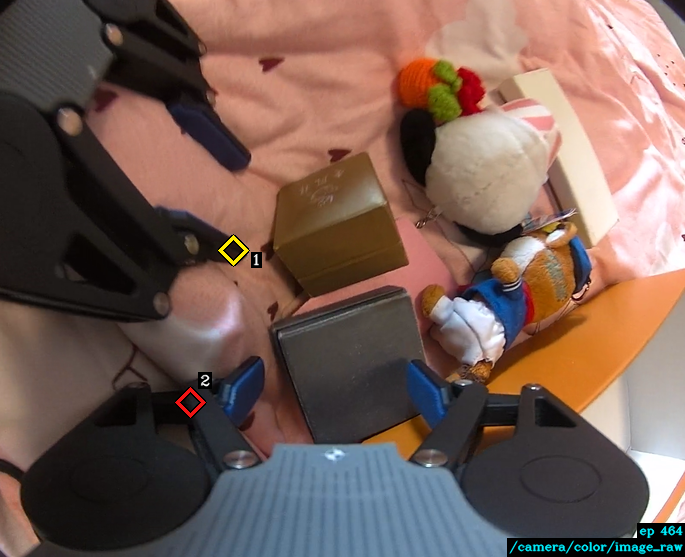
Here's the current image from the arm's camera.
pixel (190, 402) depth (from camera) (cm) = 7.2
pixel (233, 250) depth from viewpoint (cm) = 12.6
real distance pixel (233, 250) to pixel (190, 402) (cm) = 6.9
